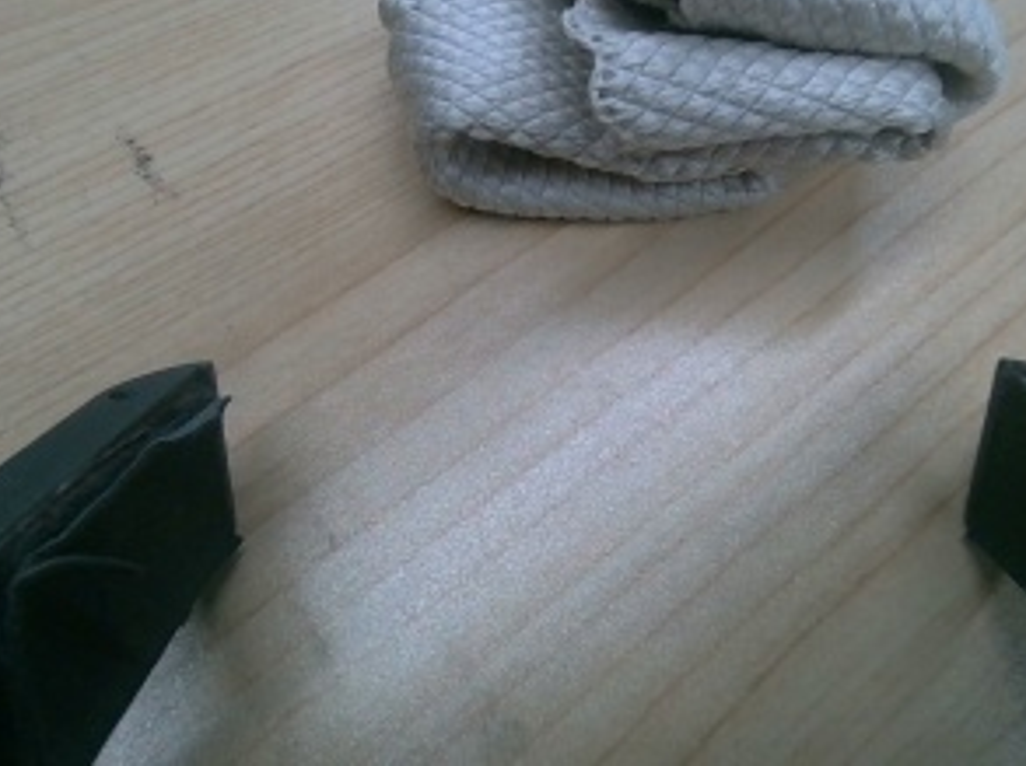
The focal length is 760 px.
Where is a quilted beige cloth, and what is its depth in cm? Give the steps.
Pixel: (635, 64)
Endpoints: (393, 73), (999, 73)
Size in the image = 999 - 393 = 606 px
Physical size ≈ 8.1 cm
Depth = focal length * physical size / size in the image = 760 * 8.1 / 606 = 10.2 cm
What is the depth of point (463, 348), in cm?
10.9
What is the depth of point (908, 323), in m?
0.110
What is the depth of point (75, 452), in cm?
6.6
